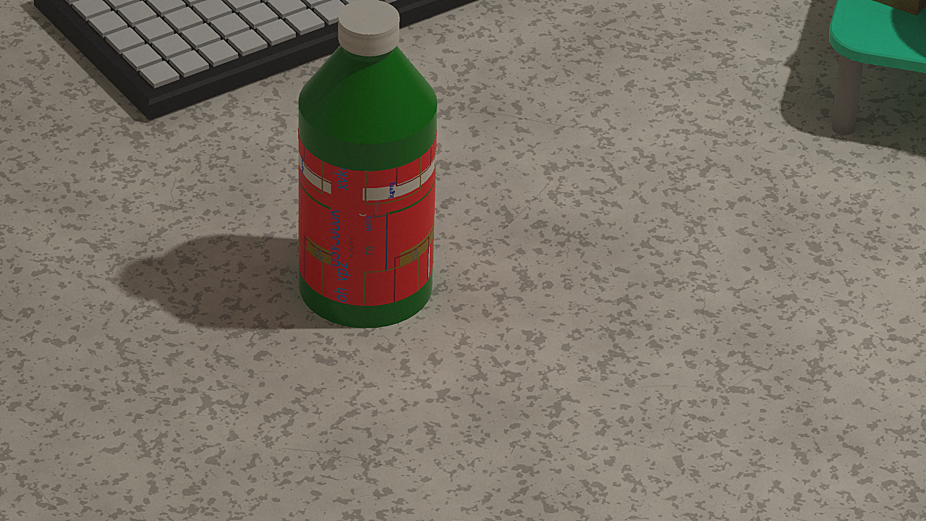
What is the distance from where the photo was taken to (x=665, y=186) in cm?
187.9

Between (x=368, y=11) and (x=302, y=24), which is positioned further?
(x=302, y=24)

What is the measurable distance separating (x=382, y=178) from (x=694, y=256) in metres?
0.201

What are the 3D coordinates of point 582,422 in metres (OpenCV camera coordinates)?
(0.059, 0.080, 1.728)

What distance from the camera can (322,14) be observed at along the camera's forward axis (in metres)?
1.966

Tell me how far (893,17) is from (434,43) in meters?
0.264

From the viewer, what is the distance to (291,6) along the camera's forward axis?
1972 millimetres

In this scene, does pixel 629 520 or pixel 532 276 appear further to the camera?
pixel 532 276

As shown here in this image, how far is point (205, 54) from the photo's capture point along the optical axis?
1.933 meters

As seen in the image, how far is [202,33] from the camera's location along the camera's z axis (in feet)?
6.393

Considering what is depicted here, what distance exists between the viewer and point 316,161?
5.659 feet

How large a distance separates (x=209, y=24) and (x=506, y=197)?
216 millimetres

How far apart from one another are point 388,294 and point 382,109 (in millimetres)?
112

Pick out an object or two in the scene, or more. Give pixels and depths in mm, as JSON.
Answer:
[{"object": "bottle", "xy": [367, 176], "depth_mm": 1718}]

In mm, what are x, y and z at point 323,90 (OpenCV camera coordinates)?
(-69, -84, 1713)

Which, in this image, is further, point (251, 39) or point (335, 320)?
point (251, 39)

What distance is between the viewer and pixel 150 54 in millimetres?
1931

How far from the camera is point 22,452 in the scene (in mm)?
1699
